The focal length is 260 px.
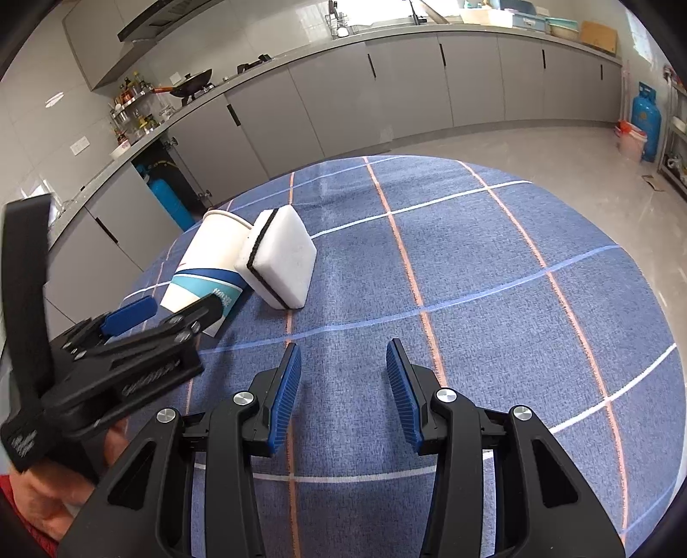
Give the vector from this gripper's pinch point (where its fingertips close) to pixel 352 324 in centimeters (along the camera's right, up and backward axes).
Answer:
(0.7, 1.0, -3.9)

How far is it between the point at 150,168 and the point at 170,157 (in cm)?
15.4

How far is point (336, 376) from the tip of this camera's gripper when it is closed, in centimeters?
2.9

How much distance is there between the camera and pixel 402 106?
1.27 metres

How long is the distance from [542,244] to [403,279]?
0.11 m

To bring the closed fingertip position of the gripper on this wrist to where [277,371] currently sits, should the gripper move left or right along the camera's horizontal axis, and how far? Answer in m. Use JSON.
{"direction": "left", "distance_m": 0.025}

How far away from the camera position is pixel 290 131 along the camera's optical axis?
135.6 cm

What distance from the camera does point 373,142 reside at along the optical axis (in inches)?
57.68

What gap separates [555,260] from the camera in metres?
0.14

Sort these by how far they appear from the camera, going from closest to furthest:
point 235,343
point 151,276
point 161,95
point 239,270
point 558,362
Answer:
point 558,362 < point 239,270 < point 235,343 < point 151,276 < point 161,95

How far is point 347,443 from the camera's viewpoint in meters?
0.12

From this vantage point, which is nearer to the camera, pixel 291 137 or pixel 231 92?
pixel 231 92

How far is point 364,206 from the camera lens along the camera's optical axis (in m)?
0.23

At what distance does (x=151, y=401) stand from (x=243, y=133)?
1.61 metres

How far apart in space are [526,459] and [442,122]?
5.841 feet

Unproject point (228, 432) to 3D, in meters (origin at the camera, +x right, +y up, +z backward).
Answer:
(-0.031, -0.042, -0.061)

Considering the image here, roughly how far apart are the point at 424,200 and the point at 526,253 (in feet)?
0.32

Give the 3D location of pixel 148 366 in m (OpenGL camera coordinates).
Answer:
(-0.084, -0.037, -0.090)

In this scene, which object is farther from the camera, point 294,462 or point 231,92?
point 231,92

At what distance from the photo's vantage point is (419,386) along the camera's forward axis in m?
0.08

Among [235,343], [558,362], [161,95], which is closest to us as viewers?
[558,362]

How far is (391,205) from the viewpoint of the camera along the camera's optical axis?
0.726ft

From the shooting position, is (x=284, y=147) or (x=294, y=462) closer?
(x=294, y=462)

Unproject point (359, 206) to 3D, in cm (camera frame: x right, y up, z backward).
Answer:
(1.7, 6.8, -23.3)

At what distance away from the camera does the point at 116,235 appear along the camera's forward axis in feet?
2.64

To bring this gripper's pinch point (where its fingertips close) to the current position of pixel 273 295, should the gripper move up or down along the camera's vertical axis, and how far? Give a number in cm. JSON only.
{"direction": "up", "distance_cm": 2.7}

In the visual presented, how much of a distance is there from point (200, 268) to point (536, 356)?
0.723 ft
